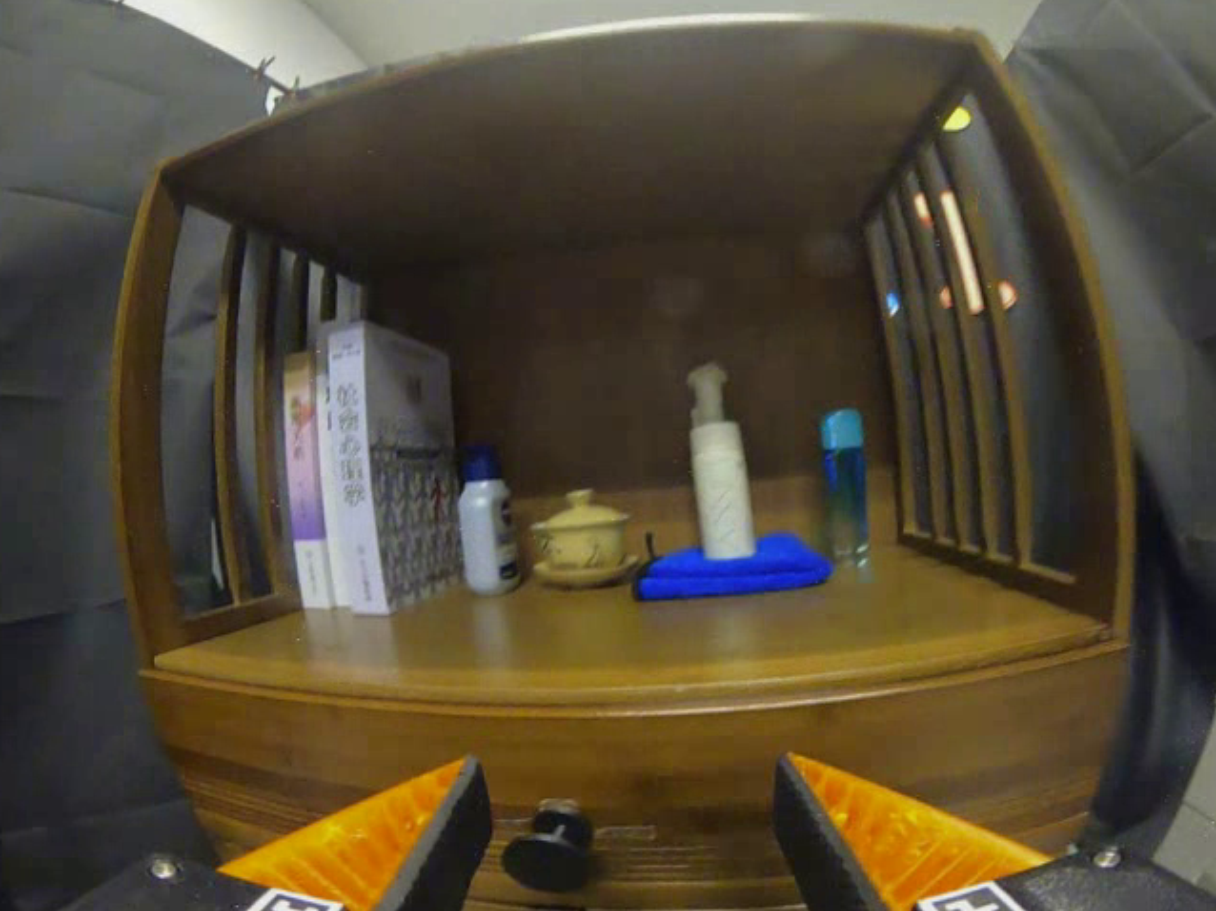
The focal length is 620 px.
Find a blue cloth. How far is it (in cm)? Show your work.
Pixel: (786, 565)
Opposite edges: (639, 578), (821, 556)
Size in the image = √((821 − 639)² + (578 − 556)²) = 183 px
Real size ≈ 13.1 cm
Distance from the camera = focal length × real size / size in the image = 620 × 13.1 / 183 = 44.4 cm
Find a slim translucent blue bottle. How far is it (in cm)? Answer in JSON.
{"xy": [845, 431], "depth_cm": 48.7}
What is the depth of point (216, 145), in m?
0.272
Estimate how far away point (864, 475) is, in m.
0.496
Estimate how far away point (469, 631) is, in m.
0.380
